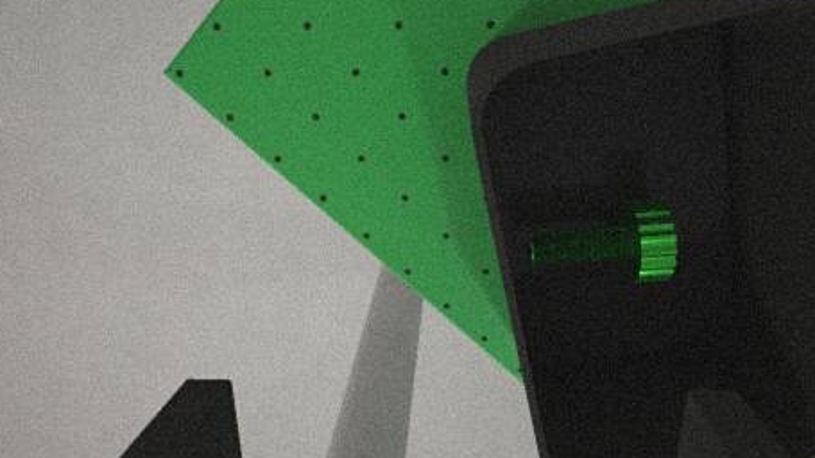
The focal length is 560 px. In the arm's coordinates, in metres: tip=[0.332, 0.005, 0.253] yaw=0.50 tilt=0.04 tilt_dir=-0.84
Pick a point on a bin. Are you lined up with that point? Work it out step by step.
Bin: pixel (731, 194)
Going straight down, the gripper lands at: (456, 185)
Error right in the image ≈ 0.132 m
Error up in the image ≈ 0.000 m
Image right, in the arm's axes = (cos(yaw), sin(yaw)) = (cos(0.50), sin(0.50)) = (0.878, 0.479)
Image up, in the arm's axes = (-sin(yaw), cos(yaw)) = (-0.479, 0.878)
Move = error right × image right + error up × image up = 0.132 × (0.878, 0.479) + 0.000 × (-0.479, 0.878) = (0.116, 0.063) m
New position = tip + move = (0.332, 0.005) + (0.116, 0.063) = (0.448, 0.068) m
Length of the move = √(0.116² + 0.063²) = 0.132 m
Lined up (within 0.02 m)? 0.132 ≥ 0.02, so no
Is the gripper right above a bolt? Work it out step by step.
Bolt: pixel (631, 242)
Going straight down, the gripper lands at: (456, 185)
Error right in the image ≈ 0.079 m
Error up in the image ≈ -0.017 m
Image right, in the arm's axes = (cos(yaw), sin(yaw)) = (cos(0.50), sin(0.50)) = (0.878, 0.479)
Image up, in the arm's axes = (-sin(yaw), cos(yaw)) = (-0.479, 0.878)
Move = error right × image right + error up × image up = 0.079 × (0.878, 0.479) + (-0.017) × (-0.479, 0.878) = (0.078, 0.023) m
New position = tip + move = (0.332, 0.005) + (0.078, 0.023) = (0.410, 0.028) m
Length of the move = √(0.078² + 0.023²) = 0.081 m
Lined up (within 0.02 m)? 0.081 ≥ 0.02, so no
